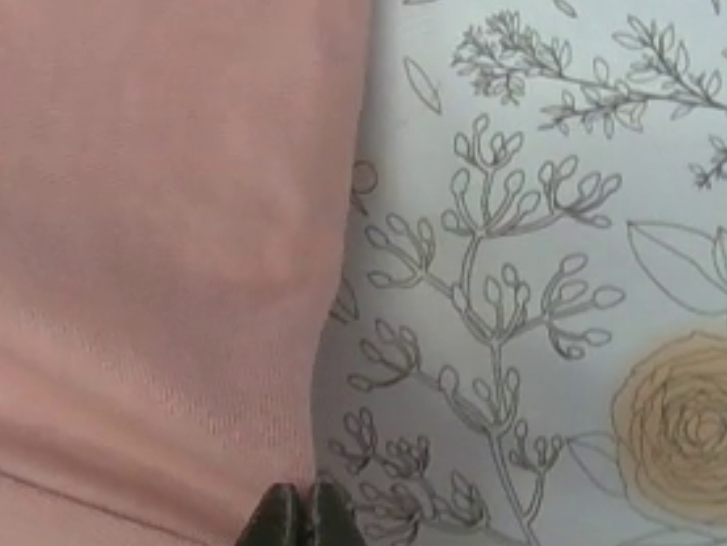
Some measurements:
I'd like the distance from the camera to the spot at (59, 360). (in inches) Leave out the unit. 7.8
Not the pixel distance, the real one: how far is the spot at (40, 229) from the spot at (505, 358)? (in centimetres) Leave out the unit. 9.9
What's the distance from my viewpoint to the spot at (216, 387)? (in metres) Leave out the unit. 0.194
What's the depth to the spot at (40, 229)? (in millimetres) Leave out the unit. 204
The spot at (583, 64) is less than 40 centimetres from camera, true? yes
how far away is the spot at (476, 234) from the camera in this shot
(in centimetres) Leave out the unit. 22.1
